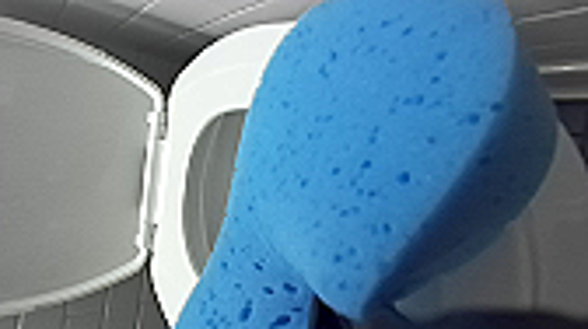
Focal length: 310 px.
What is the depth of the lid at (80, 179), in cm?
42.8
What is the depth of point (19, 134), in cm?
39.1
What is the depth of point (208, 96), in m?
0.382
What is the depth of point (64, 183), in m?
0.417
